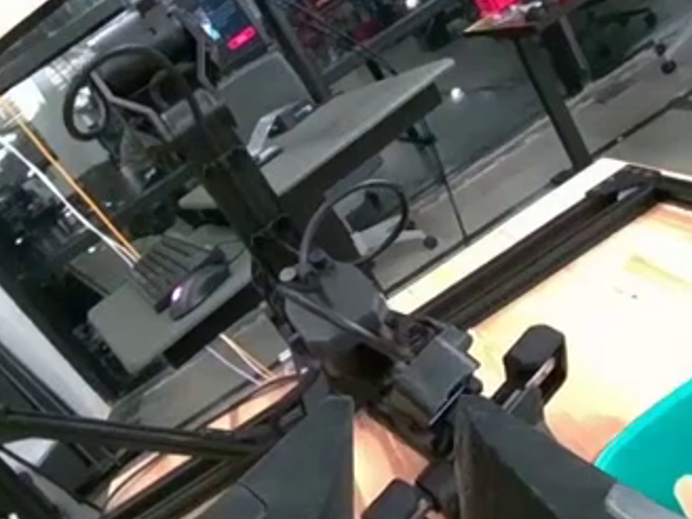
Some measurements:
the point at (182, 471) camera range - 74.4 cm.
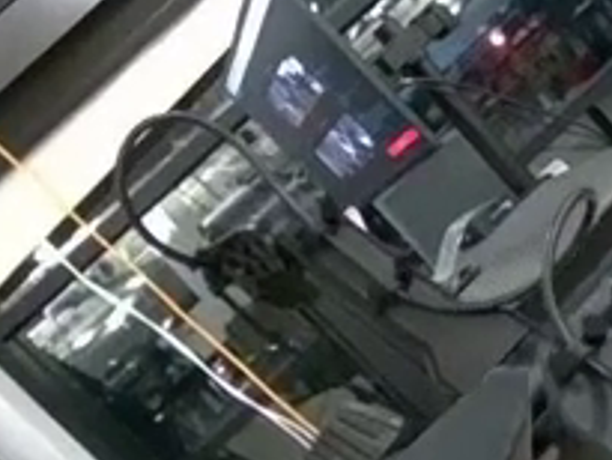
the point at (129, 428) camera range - 366.9 cm.
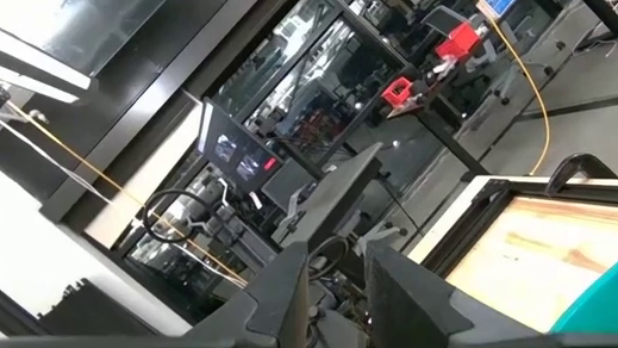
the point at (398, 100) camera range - 263.3 cm.
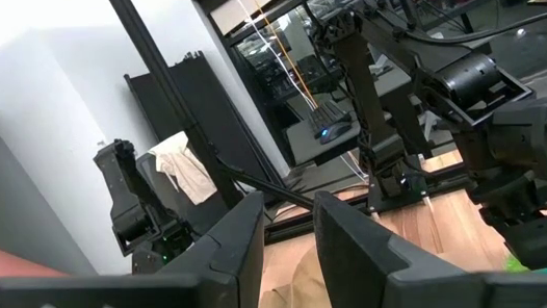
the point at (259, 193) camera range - 10.4 cm.
